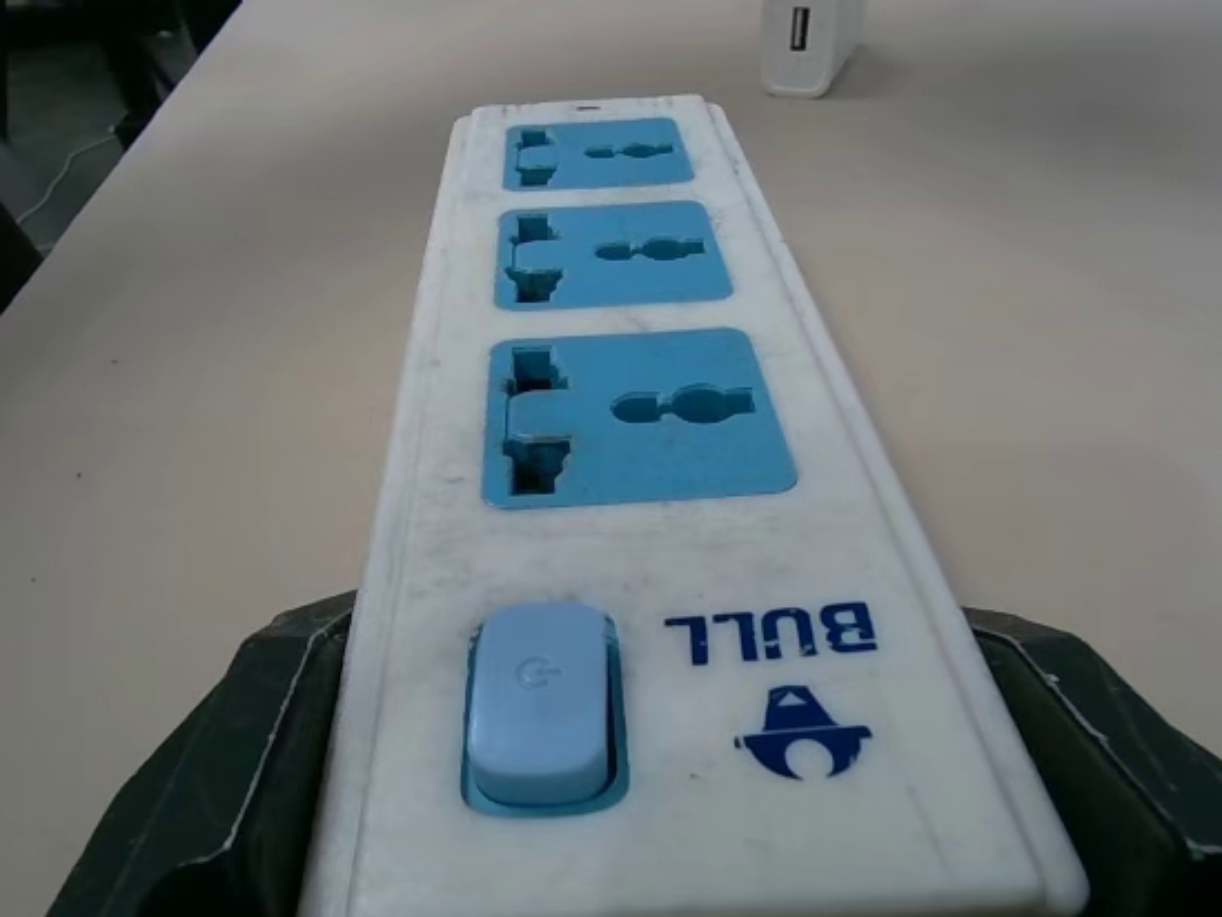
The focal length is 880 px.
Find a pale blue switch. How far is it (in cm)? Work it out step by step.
Position in the image: (541, 704)
Opposite edges: (537, 604), (537, 804)
Size in pixels = 804 - 604 = 200 px
True size ≈ 1.6 cm
Depth = focal length × true size / size in pixels = 880 × 1.6 / 200 = 7.0 cm
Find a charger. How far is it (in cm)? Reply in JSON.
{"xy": [804, 45], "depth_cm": 26.1}
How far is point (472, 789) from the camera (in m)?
0.066
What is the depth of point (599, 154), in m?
0.163
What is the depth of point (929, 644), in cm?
7.2
